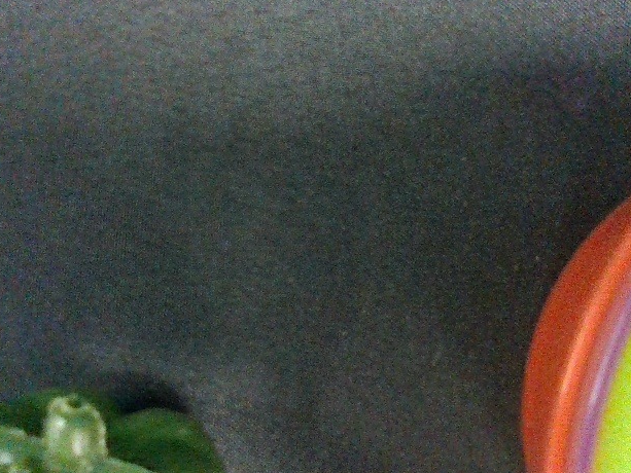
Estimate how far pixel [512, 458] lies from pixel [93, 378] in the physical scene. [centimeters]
8.0 centimeters.
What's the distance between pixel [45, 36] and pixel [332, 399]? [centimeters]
8.7 centimeters.
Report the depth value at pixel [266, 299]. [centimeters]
11.9 centimeters.
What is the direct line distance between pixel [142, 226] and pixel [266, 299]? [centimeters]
2.7 centimeters.
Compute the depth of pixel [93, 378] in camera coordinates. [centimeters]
12.0 centimeters.
